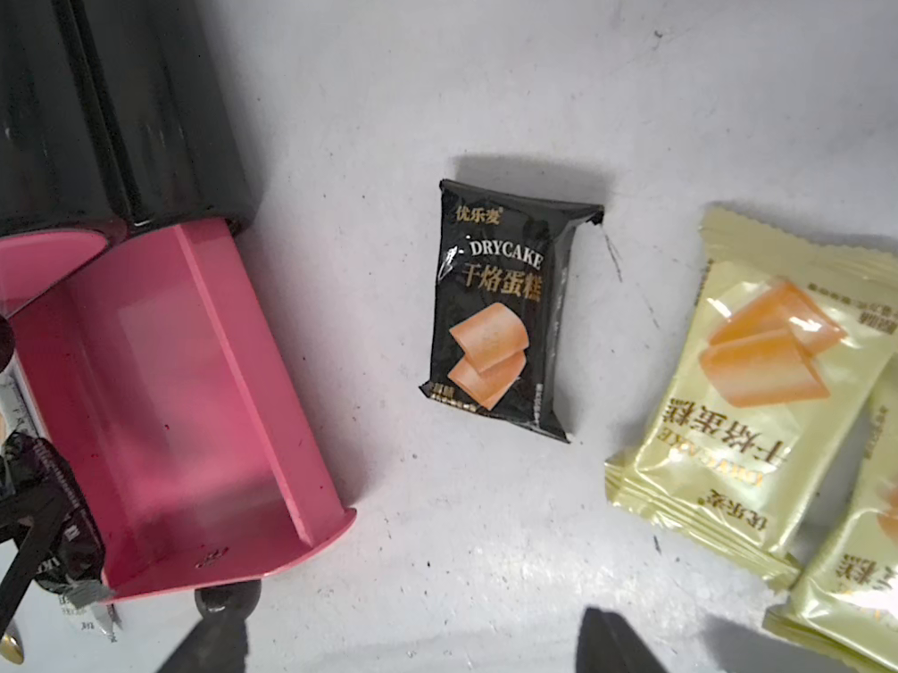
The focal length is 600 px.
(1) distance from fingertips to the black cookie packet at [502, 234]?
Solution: around 0.12m
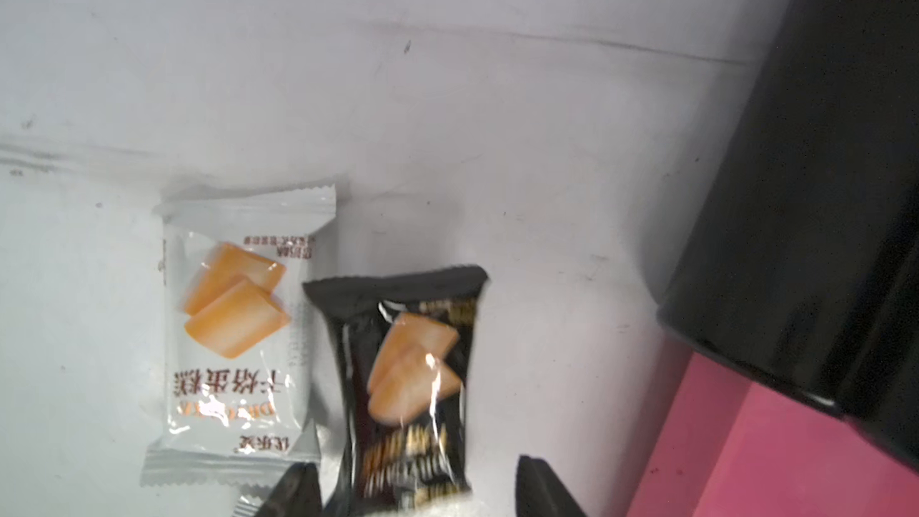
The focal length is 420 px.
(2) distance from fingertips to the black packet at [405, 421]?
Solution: around 0.02m
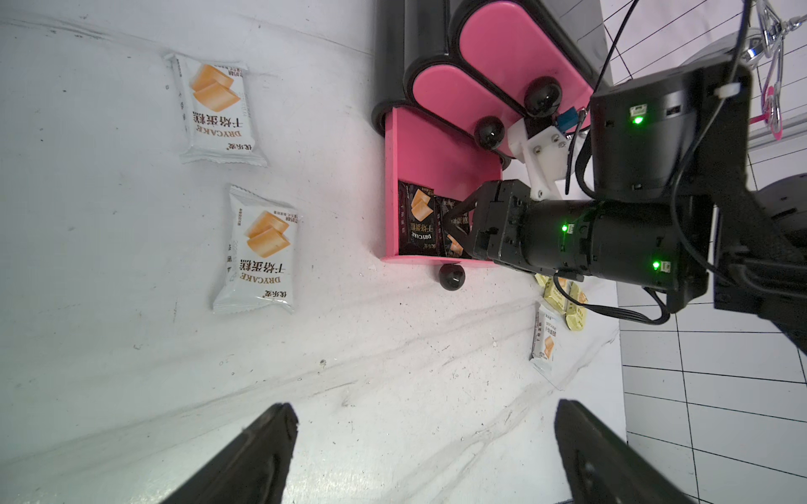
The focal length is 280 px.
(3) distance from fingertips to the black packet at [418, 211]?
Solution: around 0.23m
